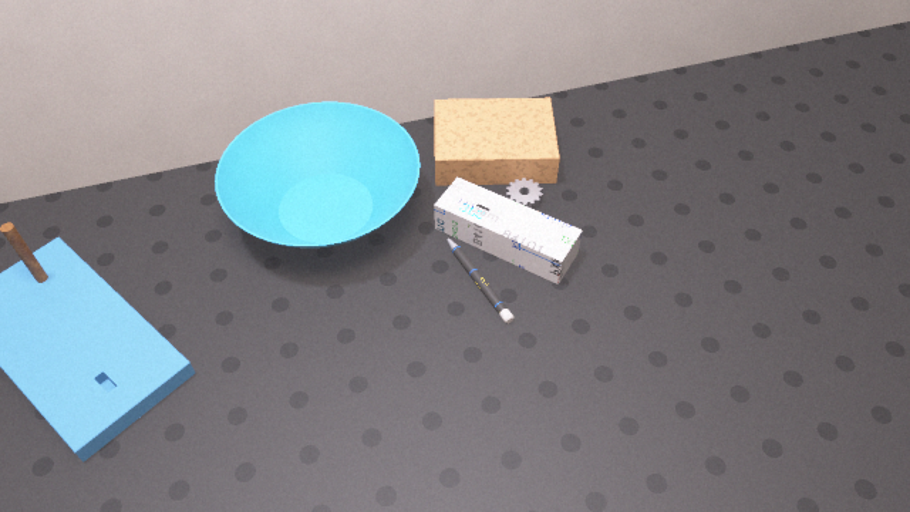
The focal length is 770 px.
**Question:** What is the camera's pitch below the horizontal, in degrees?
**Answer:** 51 degrees

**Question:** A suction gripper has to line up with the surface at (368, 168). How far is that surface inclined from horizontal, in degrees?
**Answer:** 46 degrees

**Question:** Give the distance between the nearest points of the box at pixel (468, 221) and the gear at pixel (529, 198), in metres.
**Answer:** 0.015 metres

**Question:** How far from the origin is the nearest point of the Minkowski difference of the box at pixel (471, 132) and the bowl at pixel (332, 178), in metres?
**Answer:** 0.023 metres

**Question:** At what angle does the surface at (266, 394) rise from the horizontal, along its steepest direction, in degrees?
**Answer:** 0 degrees

